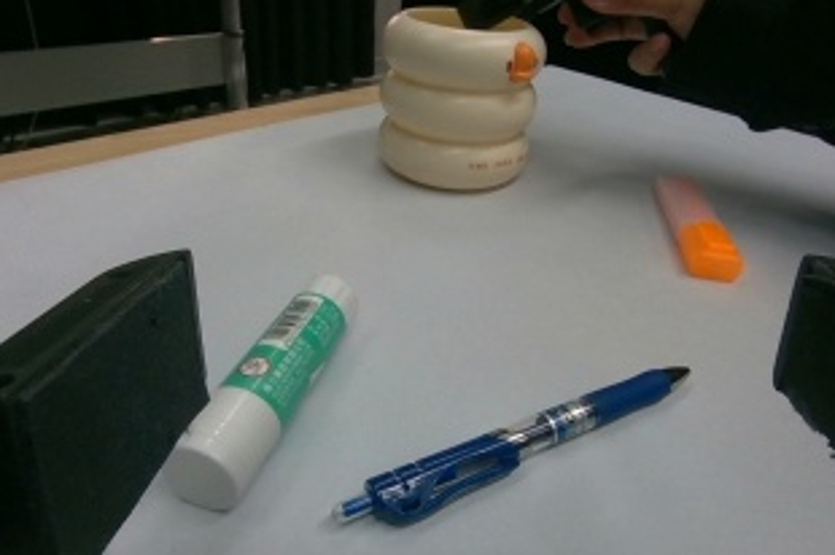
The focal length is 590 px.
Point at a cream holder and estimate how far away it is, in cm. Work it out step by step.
Position in the image: (456, 101)
Endpoints: (440, 189), (467, 27)
Apparent span = √((467 − 440)² + (189 − 27)²) = 164 px
True span ≈ 9.7 cm
Depth = focal length × true span ÷ apparent span = 590 × 9.7 ÷ 164 = 34.9 cm
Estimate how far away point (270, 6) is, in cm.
233.3
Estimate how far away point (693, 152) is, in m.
0.483
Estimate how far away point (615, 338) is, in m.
0.261
